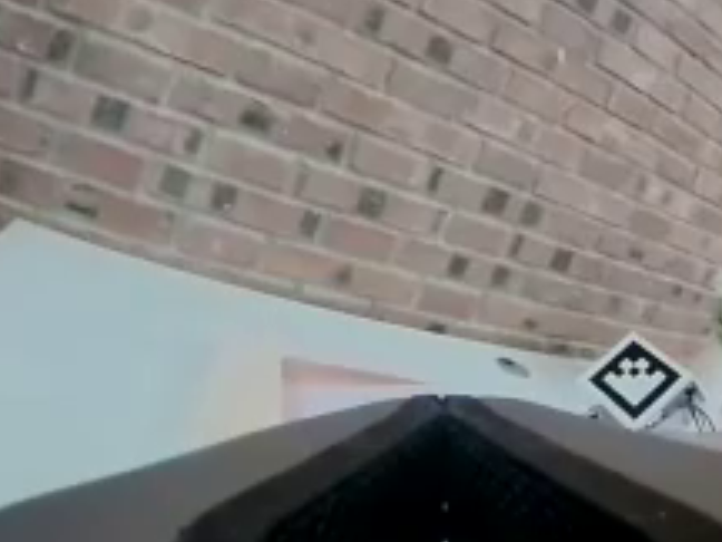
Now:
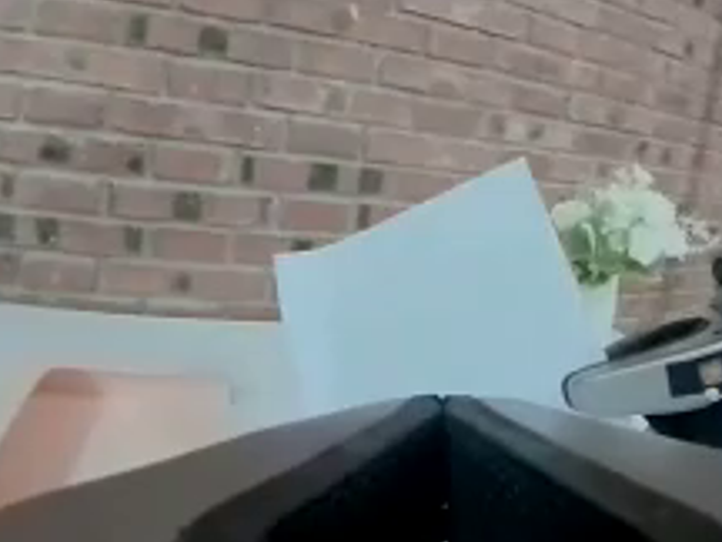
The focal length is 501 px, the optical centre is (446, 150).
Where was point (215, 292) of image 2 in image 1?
[369, 291]
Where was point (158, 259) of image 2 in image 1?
[326, 248]
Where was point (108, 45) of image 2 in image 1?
[341, 27]
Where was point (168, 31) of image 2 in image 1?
[402, 30]
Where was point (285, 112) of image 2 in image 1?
[482, 133]
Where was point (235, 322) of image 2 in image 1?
[370, 321]
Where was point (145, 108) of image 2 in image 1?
[361, 99]
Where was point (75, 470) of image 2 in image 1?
hidden
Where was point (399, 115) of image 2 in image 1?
[571, 159]
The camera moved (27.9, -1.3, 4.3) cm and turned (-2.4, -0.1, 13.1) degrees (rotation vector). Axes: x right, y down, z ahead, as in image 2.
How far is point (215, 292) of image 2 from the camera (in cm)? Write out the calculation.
Same point in image 1: (369, 291)
Lens distortion: too large to triangulate
Depth by eye ≈ 70.3 cm
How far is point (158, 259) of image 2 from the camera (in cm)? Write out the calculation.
Same point in image 1: (326, 248)
Lens distortion: too large to triangulate
Depth by eye ≈ 66.1 cm
